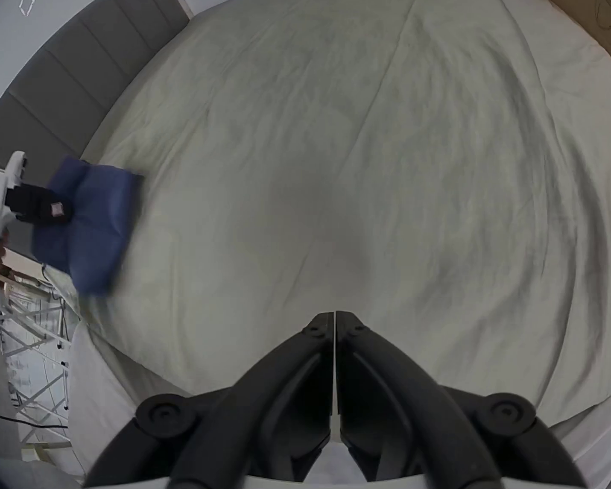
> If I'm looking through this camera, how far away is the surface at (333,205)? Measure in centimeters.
20 cm.
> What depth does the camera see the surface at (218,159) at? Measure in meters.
0.26 m.
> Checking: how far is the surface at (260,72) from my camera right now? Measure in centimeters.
30 cm.
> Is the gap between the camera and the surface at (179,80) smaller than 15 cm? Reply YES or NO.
NO.
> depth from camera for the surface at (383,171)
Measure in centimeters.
19 cm.
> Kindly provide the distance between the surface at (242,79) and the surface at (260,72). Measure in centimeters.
3 cm.
